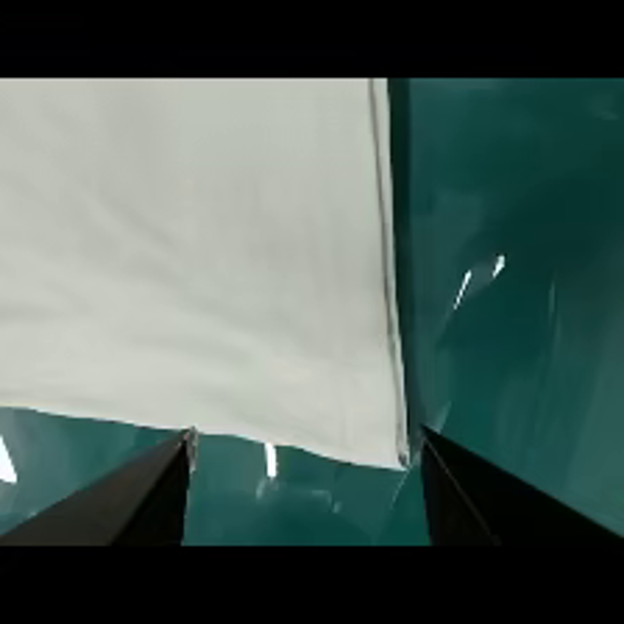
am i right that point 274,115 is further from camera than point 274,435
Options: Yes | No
No
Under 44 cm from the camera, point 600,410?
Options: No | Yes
Yes
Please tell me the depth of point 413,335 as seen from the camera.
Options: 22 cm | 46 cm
22 cm
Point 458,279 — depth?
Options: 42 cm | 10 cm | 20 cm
20 cm
